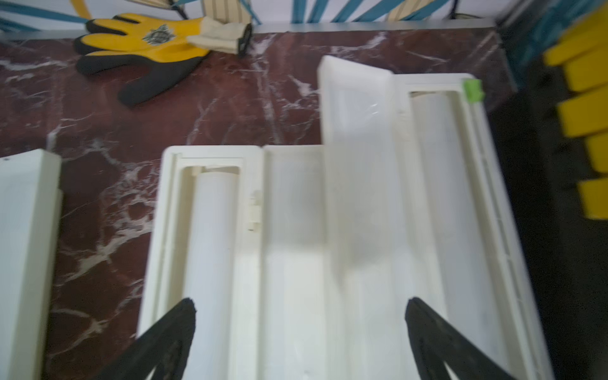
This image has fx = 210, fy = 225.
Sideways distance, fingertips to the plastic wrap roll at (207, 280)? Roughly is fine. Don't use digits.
Left by eight centimetres
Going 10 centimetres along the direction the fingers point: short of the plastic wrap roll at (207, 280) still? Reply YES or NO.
NO
